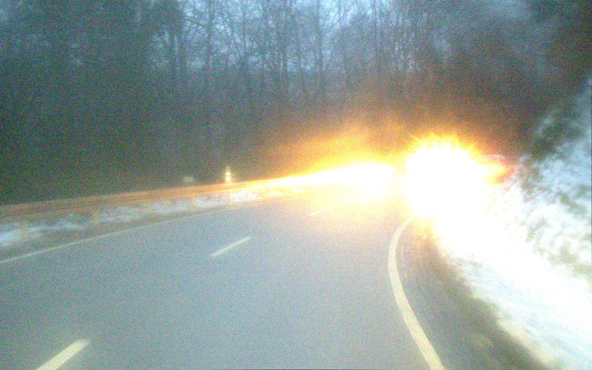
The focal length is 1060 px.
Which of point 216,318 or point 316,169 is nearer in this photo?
point 216,318

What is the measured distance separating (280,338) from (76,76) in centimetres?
2838

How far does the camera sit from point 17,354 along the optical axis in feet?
26.8

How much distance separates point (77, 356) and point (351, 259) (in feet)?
27.8

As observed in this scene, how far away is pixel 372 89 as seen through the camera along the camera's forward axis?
69582 mm

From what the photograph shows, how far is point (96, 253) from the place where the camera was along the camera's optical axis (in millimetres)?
16886

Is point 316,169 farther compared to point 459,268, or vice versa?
point 316,169

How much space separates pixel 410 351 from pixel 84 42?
1252 inches

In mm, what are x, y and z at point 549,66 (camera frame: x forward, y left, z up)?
(26617, -6449, 2885)

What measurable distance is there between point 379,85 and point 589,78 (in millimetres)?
45257

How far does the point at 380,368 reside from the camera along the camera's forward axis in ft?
25.8

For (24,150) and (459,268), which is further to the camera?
(24,150)

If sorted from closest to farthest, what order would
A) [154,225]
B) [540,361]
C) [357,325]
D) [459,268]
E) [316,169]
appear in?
1. [540,361]
2. [357,325]
3. [459,268]
4. [154,225]
5. [316,169]

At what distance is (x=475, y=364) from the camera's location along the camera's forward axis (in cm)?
843

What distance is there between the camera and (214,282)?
13.5 metres

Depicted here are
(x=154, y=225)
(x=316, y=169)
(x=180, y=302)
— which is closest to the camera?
(x=180, y=302)

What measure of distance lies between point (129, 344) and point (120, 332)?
0.60 metres

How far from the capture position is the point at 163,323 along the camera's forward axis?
32.4 ft

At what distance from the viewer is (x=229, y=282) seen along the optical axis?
528 inches

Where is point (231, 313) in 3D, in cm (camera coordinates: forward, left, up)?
(1076, 63, -134)

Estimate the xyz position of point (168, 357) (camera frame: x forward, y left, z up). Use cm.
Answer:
(816, 97, -135)

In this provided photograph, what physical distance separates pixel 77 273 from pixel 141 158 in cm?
2609

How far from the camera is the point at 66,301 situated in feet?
37.9
